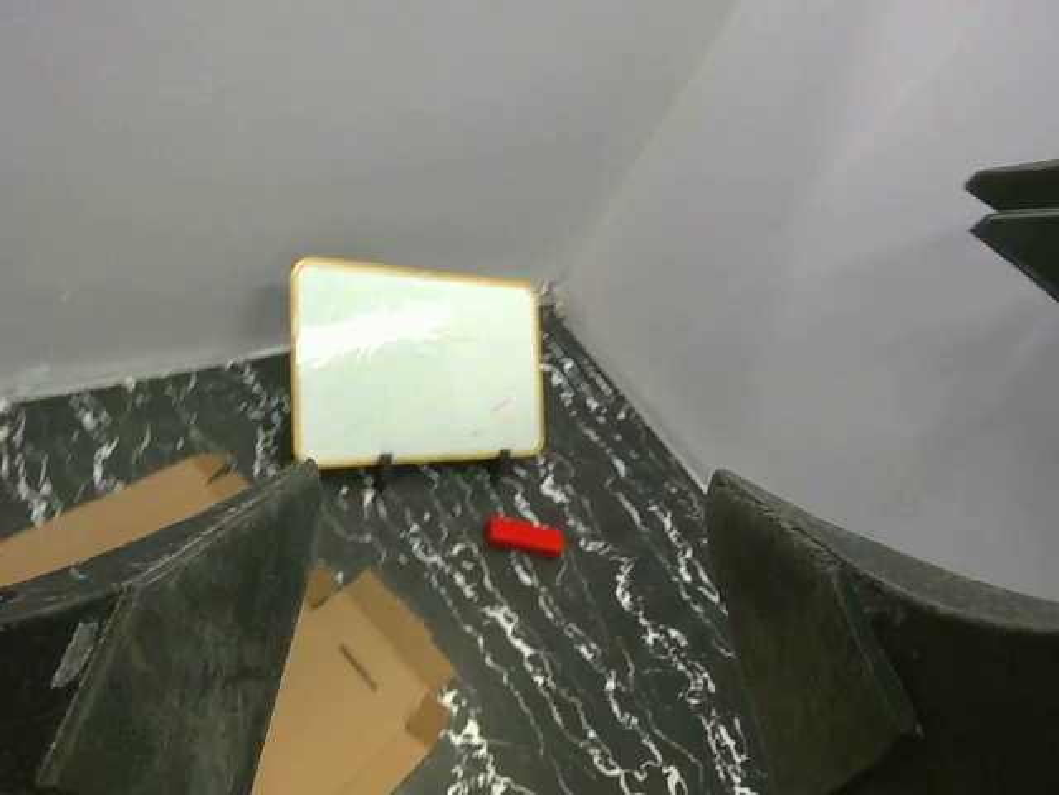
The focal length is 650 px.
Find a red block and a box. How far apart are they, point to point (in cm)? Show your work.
Red block: pixel (513, 534), depth: about 71.0 cm
Box: pixel (358, 716), depth: about 53.7 cm
Offset in the image plane: about 17.4 cm
Depth offset = 71.0 - 53.7 = 17.3 cm
Total distance = sqrt(offset in the image plane^2 + depth offset^2) = sqrt(17.4^2 + 17.3^2) = 24.5 cm
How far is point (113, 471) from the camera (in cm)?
58.3
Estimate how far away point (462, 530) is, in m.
0.703
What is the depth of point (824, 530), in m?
0.103
